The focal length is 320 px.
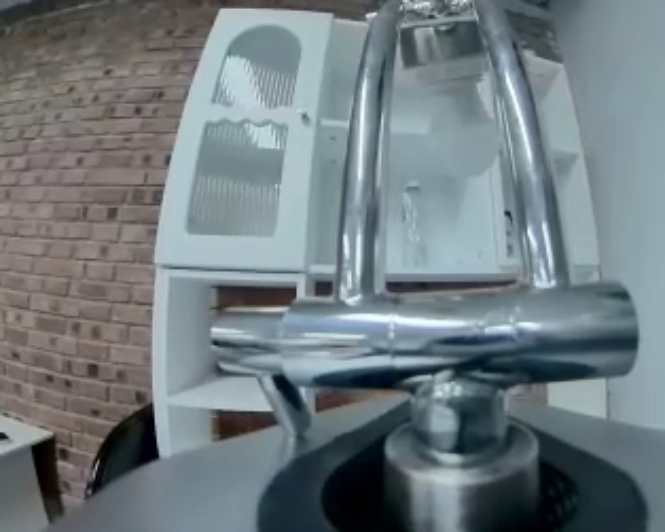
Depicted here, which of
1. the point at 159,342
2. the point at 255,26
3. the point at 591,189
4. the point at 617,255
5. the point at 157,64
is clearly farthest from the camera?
the point at 157,64

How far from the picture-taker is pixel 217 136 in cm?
64.9

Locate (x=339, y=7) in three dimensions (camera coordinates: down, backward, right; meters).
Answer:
(-0.996, -1.034, -0.031)

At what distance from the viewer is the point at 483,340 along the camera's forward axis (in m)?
0.060

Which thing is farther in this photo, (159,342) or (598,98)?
(598,98)

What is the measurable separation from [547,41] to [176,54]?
1.557 metres

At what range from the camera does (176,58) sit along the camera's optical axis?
101.9 cm

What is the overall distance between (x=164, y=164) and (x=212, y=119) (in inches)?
16.93

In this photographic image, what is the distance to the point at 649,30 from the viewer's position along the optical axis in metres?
0.530

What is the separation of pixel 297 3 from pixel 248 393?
4.320ft

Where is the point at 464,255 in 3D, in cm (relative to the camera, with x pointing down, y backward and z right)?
(-2.3, -77.6, 33.7)

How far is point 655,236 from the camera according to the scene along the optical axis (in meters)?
0.658

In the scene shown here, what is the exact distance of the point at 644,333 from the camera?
710 millimetres

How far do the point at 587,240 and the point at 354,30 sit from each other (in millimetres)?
814

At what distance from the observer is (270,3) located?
1.043 meters

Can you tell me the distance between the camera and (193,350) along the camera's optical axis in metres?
0.725

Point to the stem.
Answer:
[464, 460]

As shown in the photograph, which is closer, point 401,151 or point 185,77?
point 401,151
